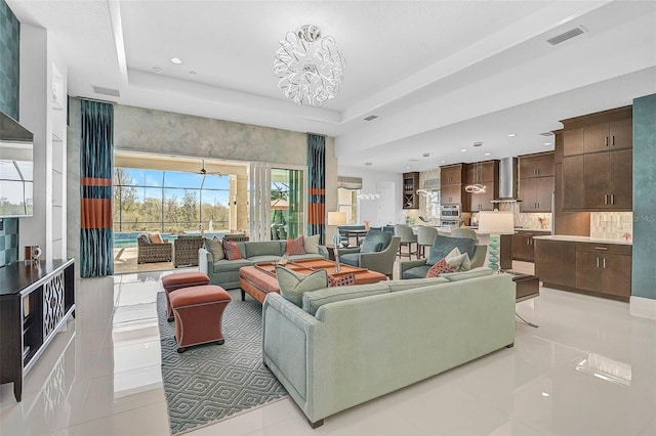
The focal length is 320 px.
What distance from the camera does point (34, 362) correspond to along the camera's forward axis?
253 cm

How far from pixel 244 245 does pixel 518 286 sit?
4.44m

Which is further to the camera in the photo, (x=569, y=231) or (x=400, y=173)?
(x=400, y=173)

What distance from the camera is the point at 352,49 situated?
4.49 meters

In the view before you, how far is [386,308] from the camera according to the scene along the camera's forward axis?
2.20 metres

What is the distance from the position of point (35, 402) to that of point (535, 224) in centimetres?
1024

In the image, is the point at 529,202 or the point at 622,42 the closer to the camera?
the point at 622,42

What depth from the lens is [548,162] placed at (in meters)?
8.29

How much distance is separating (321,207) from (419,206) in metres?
5.19

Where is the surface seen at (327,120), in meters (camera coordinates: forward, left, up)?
(7.11, 0.01, 2.15)

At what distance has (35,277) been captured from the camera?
107 inches

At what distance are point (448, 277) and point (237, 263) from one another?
370 cm

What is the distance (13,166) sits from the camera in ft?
10.2

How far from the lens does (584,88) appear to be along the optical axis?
403 cm

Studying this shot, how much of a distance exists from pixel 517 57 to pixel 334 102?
3.40 meters

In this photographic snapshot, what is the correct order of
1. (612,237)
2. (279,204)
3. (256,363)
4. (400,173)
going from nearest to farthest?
(256,363), (612,237), (279,204), (400,173)

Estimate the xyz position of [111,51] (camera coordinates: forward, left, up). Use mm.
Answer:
(4160, 2790, 2143)

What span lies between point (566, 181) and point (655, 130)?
146cm

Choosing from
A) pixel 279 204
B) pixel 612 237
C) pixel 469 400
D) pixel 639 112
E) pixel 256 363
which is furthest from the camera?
pixel 279 204

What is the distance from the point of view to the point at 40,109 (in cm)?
363

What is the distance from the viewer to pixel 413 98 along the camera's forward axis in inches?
224

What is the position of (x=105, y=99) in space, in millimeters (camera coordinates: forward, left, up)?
(5941, 4097, 2176)

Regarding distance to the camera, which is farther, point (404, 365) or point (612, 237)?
point (612, 237)
